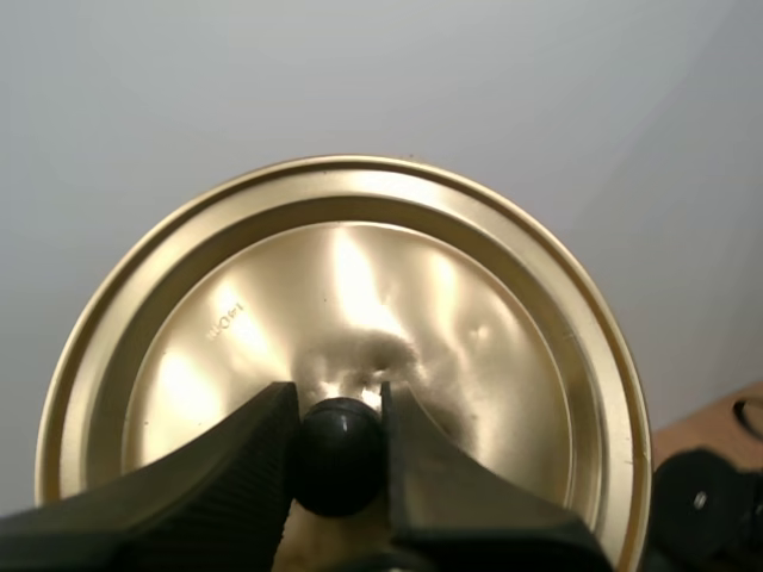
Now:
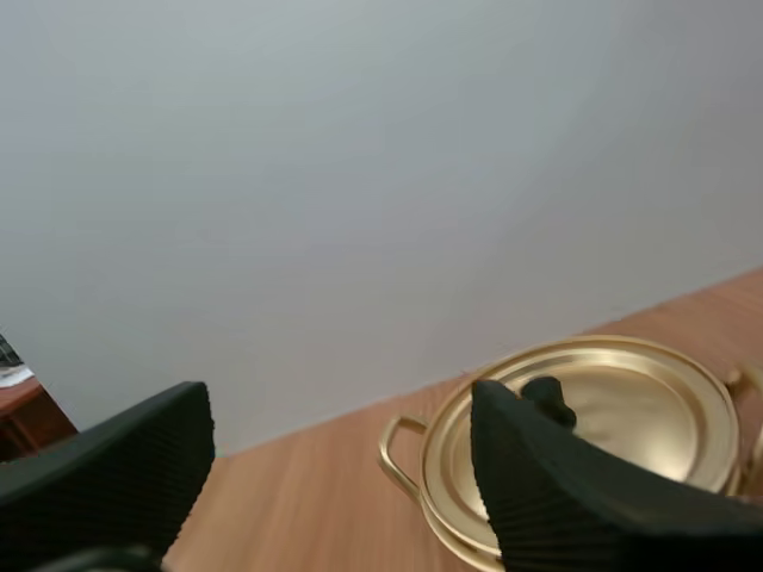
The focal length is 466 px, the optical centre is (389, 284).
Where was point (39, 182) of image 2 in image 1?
out of view
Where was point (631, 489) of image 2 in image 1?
on the gripper
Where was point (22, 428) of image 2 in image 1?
out of view
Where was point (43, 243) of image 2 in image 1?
out of view
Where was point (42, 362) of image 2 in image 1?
out of view
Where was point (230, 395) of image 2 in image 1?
out of view
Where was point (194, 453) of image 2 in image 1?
on the gripper
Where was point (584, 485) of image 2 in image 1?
on the gripper
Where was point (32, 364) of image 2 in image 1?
out of view
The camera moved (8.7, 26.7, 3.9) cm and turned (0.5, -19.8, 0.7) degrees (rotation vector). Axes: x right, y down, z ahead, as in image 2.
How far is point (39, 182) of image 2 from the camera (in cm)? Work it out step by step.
Match in image 1: out of view, so can't triangulate
Estimated depth ≈ 45.0 cm
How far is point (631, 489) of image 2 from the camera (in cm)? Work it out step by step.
Match in image 1: it moves with the camera, so can't triangulate
Estimated depth ≈ 6.3 cm
